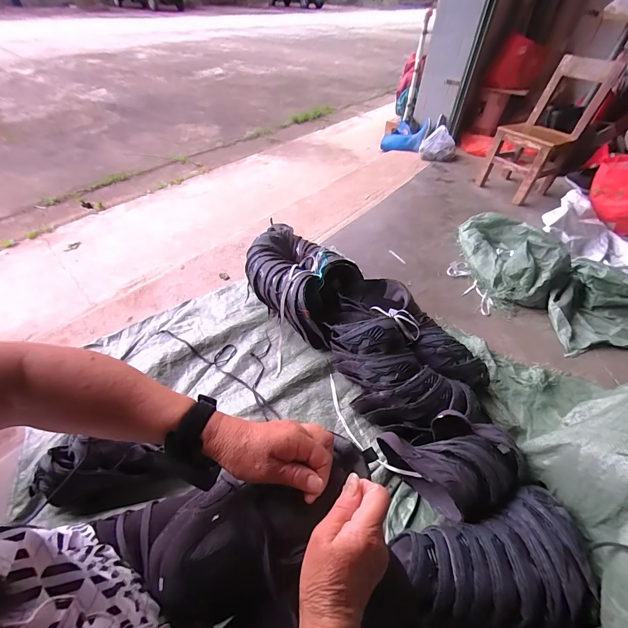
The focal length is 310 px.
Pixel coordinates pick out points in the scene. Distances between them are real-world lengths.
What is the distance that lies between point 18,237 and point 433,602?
2.062 meters

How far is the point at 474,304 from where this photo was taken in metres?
1.205

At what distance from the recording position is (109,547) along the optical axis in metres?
0.330

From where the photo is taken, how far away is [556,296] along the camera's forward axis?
1.147 m

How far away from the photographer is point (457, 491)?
1.947ft

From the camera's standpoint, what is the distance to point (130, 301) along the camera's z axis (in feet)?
3.894

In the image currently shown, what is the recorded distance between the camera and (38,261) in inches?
53.93

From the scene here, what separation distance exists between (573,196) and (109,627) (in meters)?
2.204

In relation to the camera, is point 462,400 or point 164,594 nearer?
point 164,594

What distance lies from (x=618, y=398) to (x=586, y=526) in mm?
272

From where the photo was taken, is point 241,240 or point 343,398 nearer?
point 343,398

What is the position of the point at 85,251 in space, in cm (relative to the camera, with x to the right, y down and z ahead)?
(-108.6, -29.6, 147.1)

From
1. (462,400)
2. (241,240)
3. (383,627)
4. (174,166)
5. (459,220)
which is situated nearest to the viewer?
(383,627)

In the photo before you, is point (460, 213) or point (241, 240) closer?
point (241, 240)

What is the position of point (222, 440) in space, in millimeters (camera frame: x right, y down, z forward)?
(-89, 124, 302)

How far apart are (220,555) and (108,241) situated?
1643 mm

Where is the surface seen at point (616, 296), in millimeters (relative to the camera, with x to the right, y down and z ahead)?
(1129, -66, 1153)

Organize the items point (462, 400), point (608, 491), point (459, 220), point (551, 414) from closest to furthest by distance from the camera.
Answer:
point (608, 491) → point (462, 400) → point (551, 414) → point (459, 220)

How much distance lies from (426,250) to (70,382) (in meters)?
1.466

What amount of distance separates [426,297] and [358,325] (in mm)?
550

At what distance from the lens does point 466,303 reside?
1.215 metres

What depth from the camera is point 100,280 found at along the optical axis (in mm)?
1386

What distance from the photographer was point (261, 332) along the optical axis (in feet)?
3.438
